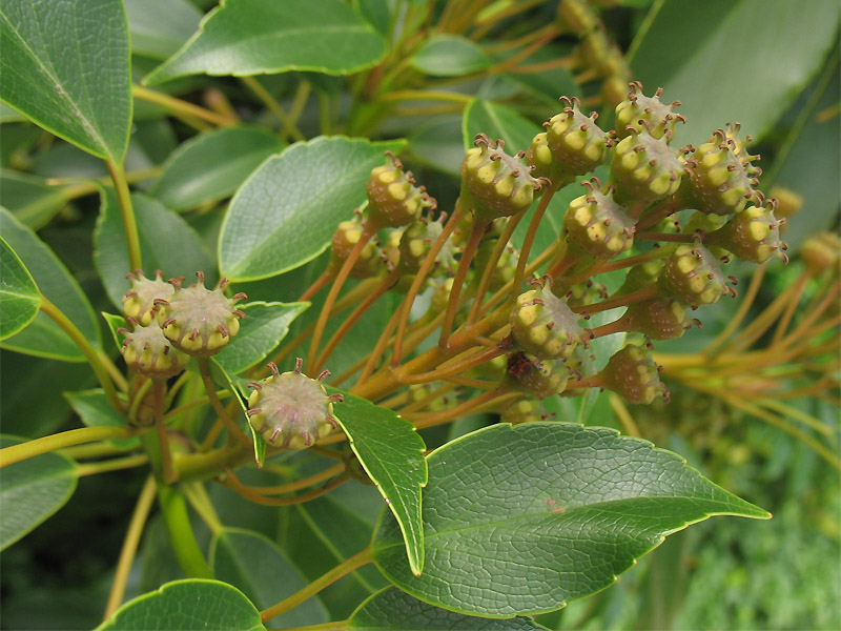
> Say the depth of the green leaf near <545, 517>.
(A) 8 centimeters
(B) 13 centimeters
(B)
> What's the camera's distance to the developing fruit capsule near <291, 408>?
(A) 6 centimeters
(B) 12 centimeters
(B)
> The developing fruit capsule near <291, 408> and the green leaf near <545, 517>: distance?
(A) 8 centimeters
(B) 5 centimeters
(C) 3 centimeters
(C)
> Need depth of the point at <12, 53> from the camera.
(A) 119 centimeters
(B) 59 centimeters
(C) 29 centimeters
(D) 15 centimeters
(D)
